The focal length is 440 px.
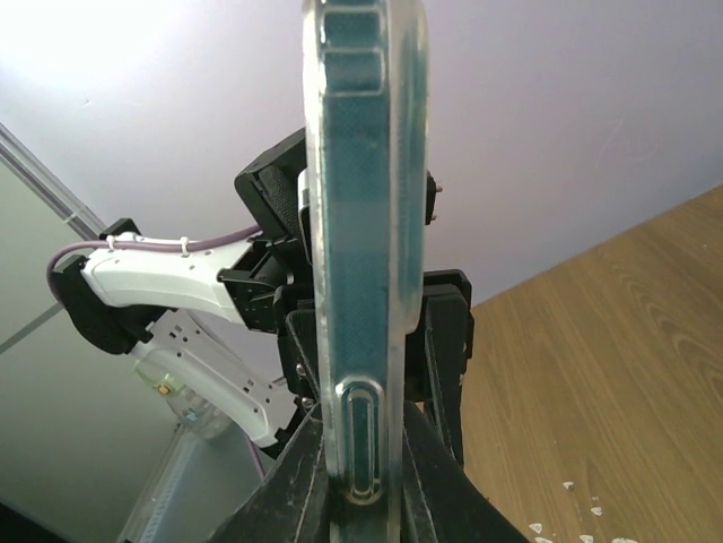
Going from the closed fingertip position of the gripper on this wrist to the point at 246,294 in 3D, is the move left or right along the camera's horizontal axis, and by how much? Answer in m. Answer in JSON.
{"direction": "left", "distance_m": 0.089}

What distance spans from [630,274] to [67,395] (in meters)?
1.17

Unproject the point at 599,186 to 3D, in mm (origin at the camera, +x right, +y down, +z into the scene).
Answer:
(374, -138, 695)

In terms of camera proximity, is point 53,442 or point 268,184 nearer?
point 268,184

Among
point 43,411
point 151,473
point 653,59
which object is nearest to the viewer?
point 653,59

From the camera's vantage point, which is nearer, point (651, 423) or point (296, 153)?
point (296, 153)

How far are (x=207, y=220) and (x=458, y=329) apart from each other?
0.65m

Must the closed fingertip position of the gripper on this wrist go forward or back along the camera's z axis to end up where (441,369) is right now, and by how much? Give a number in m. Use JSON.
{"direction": "forward", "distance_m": 0.088}

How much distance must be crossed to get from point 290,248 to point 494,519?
0.868ft

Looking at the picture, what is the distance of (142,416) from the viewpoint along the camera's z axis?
1.04 meters

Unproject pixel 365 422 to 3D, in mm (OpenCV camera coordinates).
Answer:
(0, 20, 60)

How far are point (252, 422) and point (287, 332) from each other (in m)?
0.34

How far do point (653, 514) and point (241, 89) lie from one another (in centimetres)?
70.1

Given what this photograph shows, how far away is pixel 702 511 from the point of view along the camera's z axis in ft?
1.18

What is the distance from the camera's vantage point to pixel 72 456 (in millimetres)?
1118

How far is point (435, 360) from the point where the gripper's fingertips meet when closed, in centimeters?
9.4

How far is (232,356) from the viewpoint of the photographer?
529 millimetres

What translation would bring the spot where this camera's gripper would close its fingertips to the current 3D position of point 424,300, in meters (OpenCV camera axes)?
(0.028, -0.020, 0.113)

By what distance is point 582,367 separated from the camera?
21.00 inches

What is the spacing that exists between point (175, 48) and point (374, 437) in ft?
2.35

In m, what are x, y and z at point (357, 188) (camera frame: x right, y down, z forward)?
(-0.001, -0.009, 0.050)

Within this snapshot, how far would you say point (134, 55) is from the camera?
2.081 ft

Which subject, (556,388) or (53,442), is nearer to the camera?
(556,388)

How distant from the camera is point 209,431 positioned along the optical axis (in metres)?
0.91

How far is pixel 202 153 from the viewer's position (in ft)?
2.31

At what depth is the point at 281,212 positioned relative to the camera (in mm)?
282

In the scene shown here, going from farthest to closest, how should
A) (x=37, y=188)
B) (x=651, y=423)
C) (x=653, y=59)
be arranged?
(x=37, y=188) > (x=653, y=59) > (x=651, y=423)
